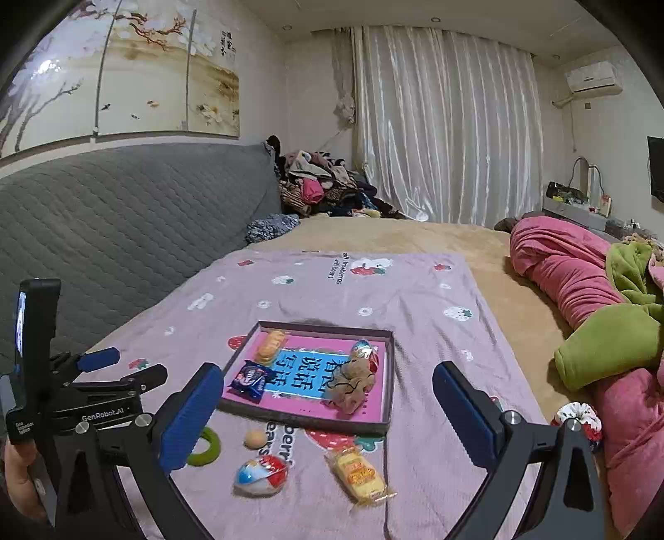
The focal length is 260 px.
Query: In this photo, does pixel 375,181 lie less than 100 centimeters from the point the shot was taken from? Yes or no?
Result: no
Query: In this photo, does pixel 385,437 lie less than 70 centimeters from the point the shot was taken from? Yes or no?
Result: yes
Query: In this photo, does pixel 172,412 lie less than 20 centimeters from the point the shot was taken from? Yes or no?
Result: yes
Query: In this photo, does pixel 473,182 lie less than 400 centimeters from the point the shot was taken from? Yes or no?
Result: yes
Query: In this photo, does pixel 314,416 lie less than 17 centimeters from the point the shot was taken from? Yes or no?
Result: no
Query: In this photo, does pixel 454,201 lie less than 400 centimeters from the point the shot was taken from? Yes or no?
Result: yes
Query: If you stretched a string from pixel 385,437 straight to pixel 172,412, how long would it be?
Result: 34.1 centimeters
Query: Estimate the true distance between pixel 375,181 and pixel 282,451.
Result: 249.9 centimeters
